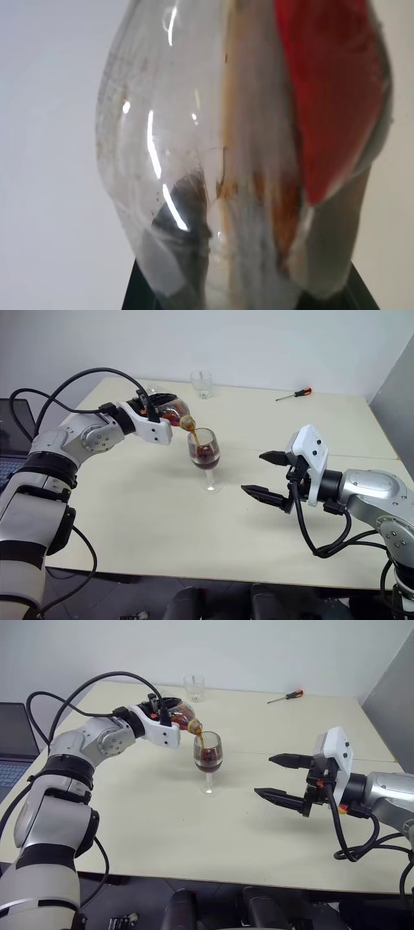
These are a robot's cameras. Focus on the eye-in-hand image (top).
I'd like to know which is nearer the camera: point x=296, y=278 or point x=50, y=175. The nearer one is point x=296, y=278.
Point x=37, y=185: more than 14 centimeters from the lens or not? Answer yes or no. yes
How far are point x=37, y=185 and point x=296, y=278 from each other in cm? I'd say 35.3 centimeters.
